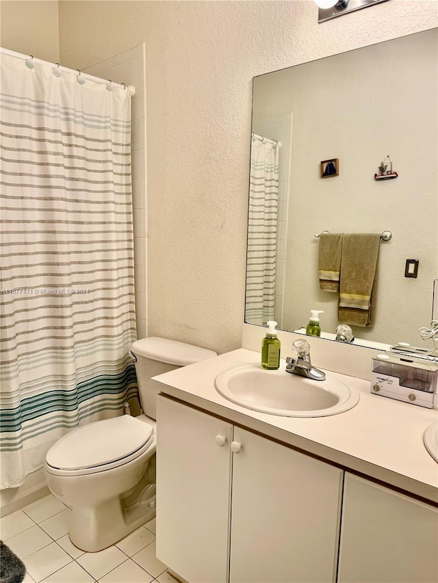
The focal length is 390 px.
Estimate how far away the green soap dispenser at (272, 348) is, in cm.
135.5
